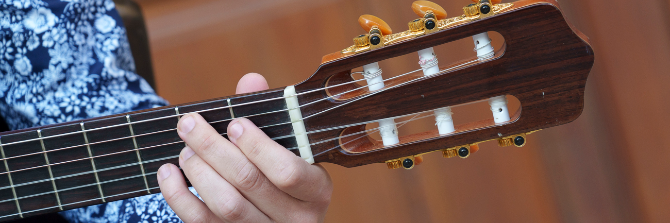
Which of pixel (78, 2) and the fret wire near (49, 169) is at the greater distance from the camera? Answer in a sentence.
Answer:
When pixel (78, 2) and the fret wire near (49, 169) are compared by camera distance, the farther is pixel (78, 2).
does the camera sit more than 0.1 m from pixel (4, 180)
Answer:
Yes.
